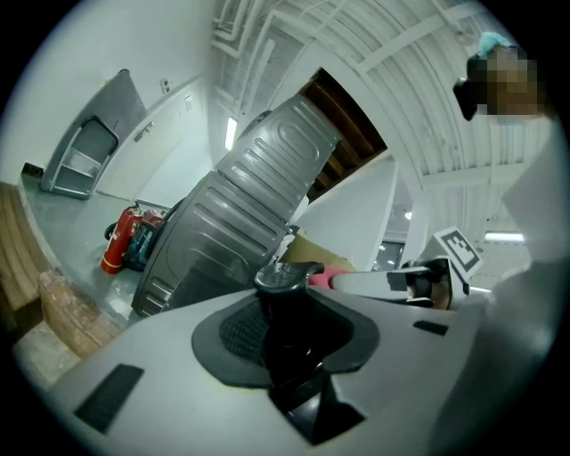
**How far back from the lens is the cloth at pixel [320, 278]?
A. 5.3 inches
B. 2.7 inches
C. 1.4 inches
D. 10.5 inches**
A

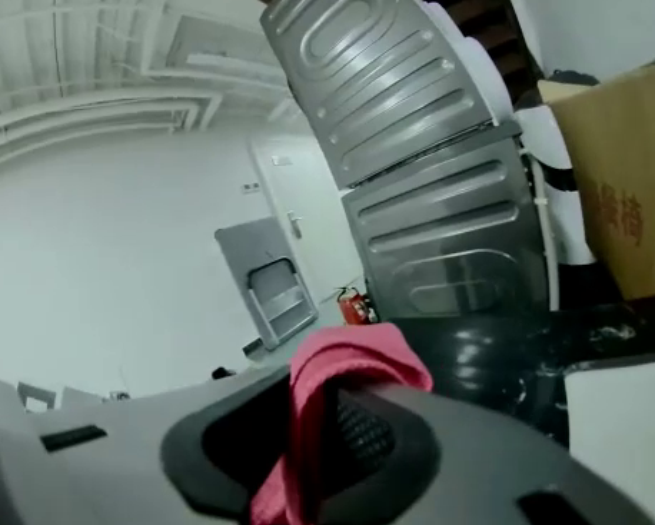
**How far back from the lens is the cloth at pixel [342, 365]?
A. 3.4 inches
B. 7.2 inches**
A

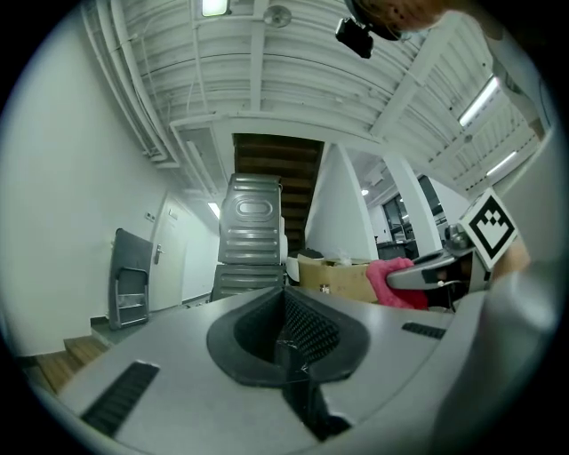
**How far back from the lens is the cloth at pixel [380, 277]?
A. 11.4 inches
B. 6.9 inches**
B

